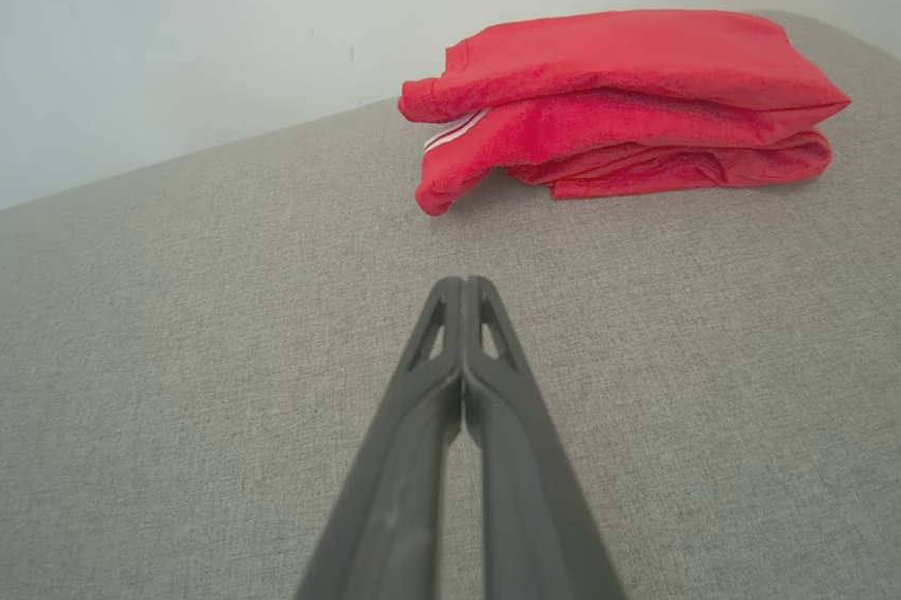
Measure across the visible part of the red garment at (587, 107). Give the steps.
Actual size ≈ 18.9 cm
Edge pixels: (435, 121), (831, 85)
Apparent size = √((831 - 435)² + (121 - 85)²) = 398 px
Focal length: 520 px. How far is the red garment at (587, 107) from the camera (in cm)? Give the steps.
Distance = focal length × actual size / apparent size = 520 × 18.9 / 398 = 24.7 cm
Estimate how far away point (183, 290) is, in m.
0.289
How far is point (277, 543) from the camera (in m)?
0.187
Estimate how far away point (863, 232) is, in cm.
23.8
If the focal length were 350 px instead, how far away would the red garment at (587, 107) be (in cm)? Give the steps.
Distance = focal length × actual size / apparent size = 350 × 18.9 / 398 = 16.6 cm
